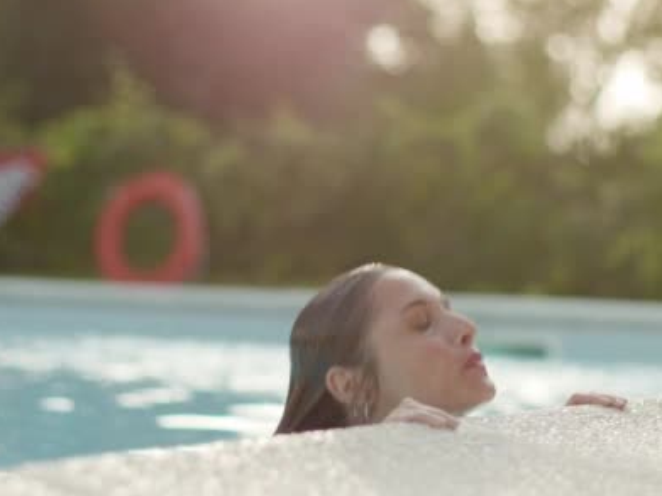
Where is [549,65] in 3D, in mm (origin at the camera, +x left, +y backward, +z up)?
(-4146, -26567, 3471)

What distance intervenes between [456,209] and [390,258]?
102 cm

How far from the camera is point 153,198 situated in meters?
15.3

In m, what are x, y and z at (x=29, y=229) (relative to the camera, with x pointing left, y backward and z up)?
(3.67, -17.09, 0.23)

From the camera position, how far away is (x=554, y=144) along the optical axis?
48.0ft

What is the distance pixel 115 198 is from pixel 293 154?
199 cm

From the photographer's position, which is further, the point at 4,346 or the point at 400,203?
the point at 400,203

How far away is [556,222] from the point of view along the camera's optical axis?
13.5 metres

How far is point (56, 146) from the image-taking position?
676 inches

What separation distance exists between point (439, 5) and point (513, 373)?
1991cm

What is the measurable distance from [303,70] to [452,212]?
1213 cm

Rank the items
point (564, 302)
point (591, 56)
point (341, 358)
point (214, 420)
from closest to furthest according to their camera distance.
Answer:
point (341, 358)
point (214, 420)
point (564, 302)
point (591, 56)

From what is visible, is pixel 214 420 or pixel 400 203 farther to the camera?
pixel 400 203

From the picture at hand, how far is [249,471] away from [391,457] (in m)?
0.26

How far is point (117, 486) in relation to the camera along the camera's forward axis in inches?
81.0

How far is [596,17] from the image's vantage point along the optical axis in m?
24.1

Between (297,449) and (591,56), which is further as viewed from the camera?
(591,56)

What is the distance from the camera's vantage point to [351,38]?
86.3ft

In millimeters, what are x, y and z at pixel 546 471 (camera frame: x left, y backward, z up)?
(-358, -2325, -372)

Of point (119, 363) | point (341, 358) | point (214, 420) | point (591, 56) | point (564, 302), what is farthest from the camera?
point (591, 56)

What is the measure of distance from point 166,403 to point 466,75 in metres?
21.2

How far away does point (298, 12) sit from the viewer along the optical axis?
85.0 ft

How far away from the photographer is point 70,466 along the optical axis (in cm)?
215
